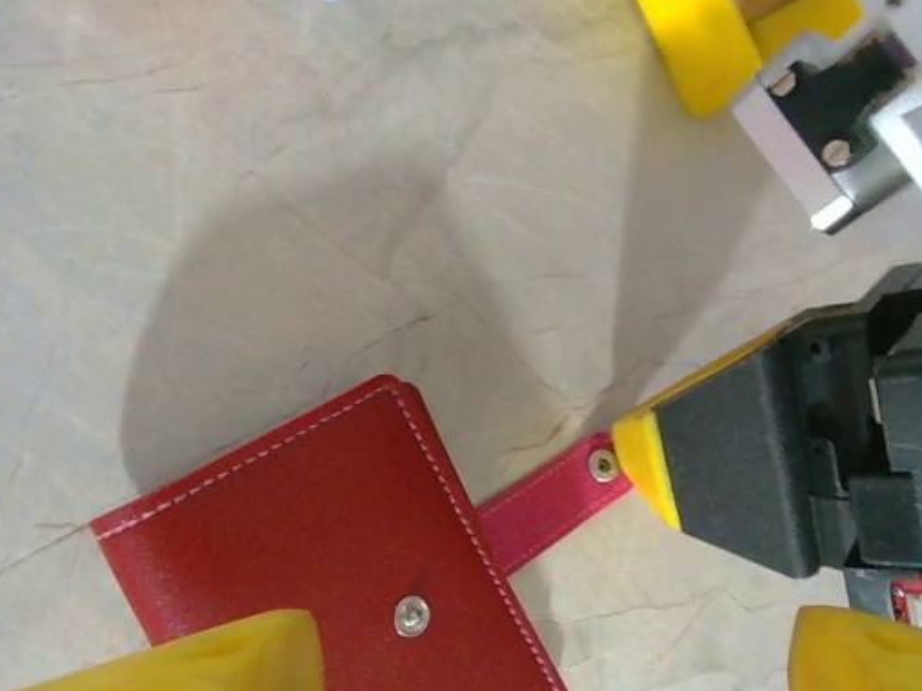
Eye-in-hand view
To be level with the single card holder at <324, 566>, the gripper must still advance 5.4 cm.
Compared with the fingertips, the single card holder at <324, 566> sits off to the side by 5.0 cm left.
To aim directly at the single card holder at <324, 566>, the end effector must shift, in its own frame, down.
